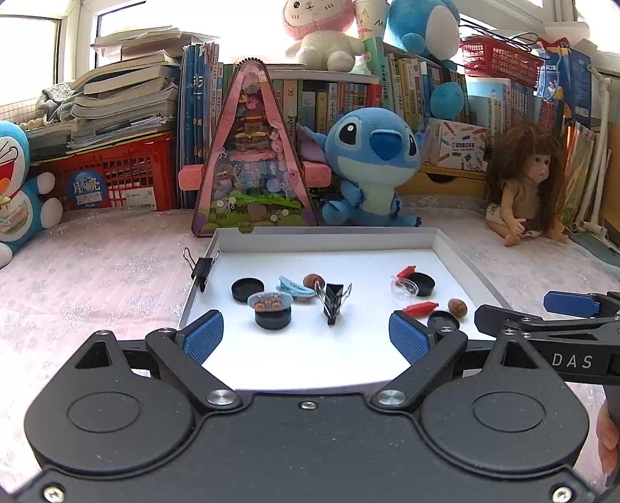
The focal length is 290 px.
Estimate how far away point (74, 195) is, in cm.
42.5
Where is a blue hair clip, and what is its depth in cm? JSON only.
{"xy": [295, 290], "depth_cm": 27.6}
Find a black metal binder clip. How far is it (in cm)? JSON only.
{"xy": [334, 296], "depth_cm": 24.7}
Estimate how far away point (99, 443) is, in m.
0.035
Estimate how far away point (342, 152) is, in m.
0.394
